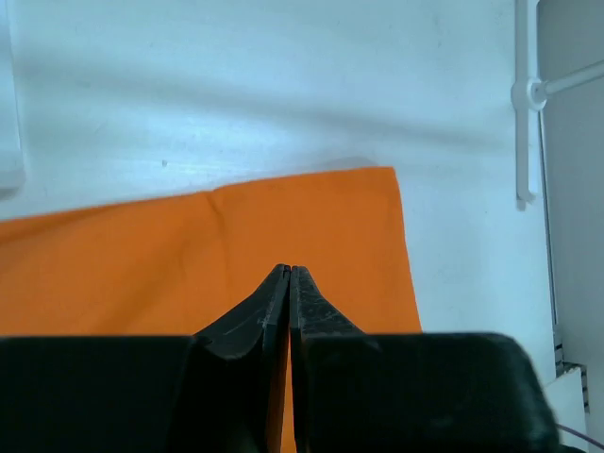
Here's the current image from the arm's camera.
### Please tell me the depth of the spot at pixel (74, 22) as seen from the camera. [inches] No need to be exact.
11 inches

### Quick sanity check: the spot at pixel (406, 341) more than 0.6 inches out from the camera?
Yes

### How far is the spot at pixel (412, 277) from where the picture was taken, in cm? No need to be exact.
46 centimeters

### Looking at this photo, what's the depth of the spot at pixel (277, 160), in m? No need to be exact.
0.37 meters

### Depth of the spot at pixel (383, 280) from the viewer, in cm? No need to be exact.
42 centimeters

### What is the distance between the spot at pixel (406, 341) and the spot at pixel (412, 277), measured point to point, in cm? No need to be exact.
45 centimeters

